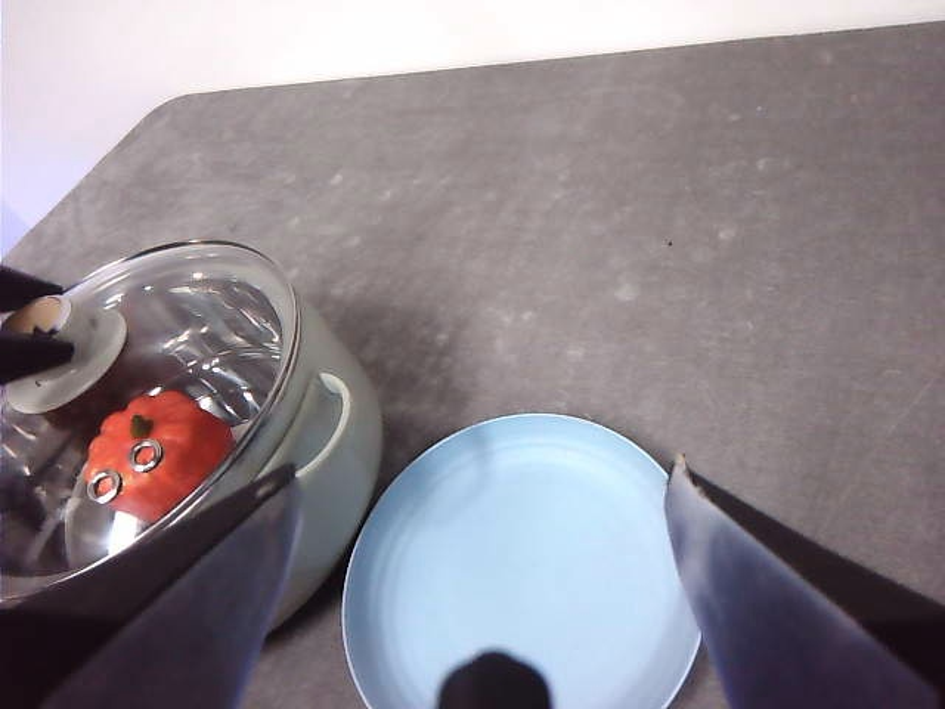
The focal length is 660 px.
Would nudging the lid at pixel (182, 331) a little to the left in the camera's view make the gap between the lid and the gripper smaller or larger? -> larger
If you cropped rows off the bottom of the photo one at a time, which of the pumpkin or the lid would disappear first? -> the pumpkin
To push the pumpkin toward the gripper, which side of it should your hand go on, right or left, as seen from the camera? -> left
